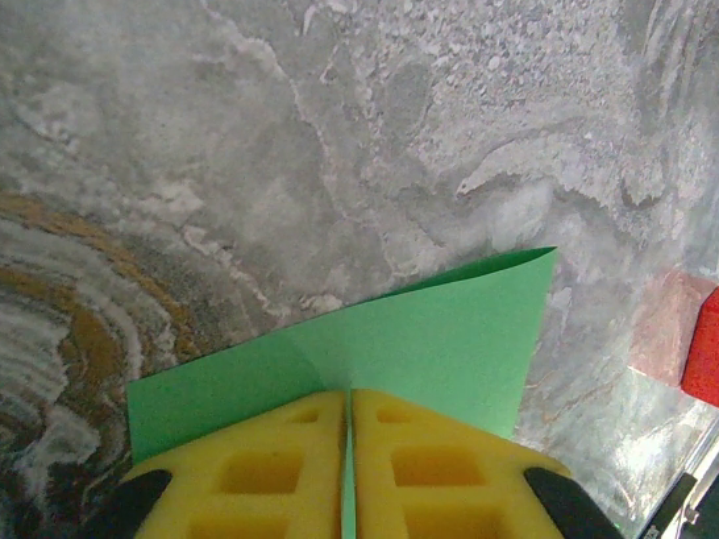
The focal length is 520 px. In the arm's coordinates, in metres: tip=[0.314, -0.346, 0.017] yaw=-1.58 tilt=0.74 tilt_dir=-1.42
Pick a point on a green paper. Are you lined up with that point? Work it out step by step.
Green paper: at (445, 341)
Going straight down, the gripper lands at: (340, 414)
Offset right in the picture: about 0.028 m
Offset up in the picture: about 0.004 m
Picture right, in the arm's axes = (cos(yaw), sin(yaw)) = (cos(-1.58), sin(-1.58)) = (-0.009, -1.000)
Picture up, in the arm's axes = (-sin(yaw), cos(yaw)) = (1.000, -0.009)
Move = offset right * picture right + offset up * picture up = 0.028 * (-0.009, -1.000) + 0.004 * (1.000, -0.009) = (0.004, -0.028) m
New position = tip + move = (0.314, -0.346) + (0.004, -0.028) = (0.318, -0.374) m
Length of the move = sqrt(0.004^2 + (-0.028)^2) = 0.028 m
Lined up (within 0.02 m)? 0.028 >= 0.02, so no
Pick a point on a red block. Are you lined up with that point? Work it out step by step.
Red block: at (718, 370)
Going straight down, the gripper lands at: (340, 414)
Offset right in the picture: about 0.260 m
Offset up in the picture: about -0.107 m, ignoring height (the point only appears above the landing spot because of the viewpoint)
Picture right, in the arm's axes = (cos(yaw), sin(yaw)) = (cos(-1.58), sin(-1.58)) = (-0.009, -1.000)
Picture up, in the arm's axes = (-sin(yaw), cos(yaw)) = (1.000, -0.009)
Move = offset right * picture right + offset up * picture up = 0.260 * (-0.009, -1.000) + (-0.107) * (1.000, -0.009) = (-0.109, -0.259) m
New position = tip + move = (0.314, -0.346) + (-0.109, -0.259) = (0.205, -0.605) m
Length of the move = sqrt((-0.109)^2 + (-0.259)^2) = 0.281 m
Lined up (within 0.02 m)? 0.281 >= 0.02, so no
